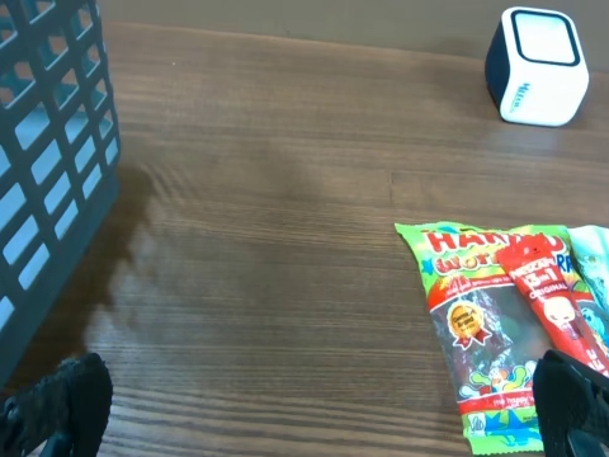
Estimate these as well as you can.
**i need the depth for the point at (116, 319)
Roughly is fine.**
0.27m.

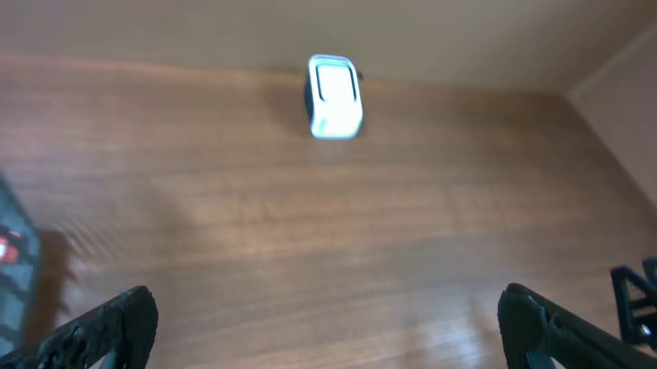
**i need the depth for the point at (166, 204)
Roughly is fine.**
0.46m.

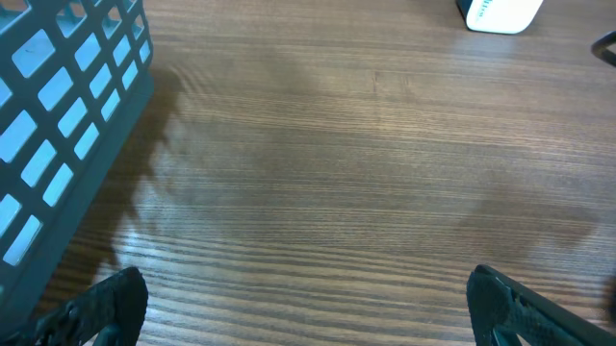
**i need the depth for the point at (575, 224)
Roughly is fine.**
0.26m.

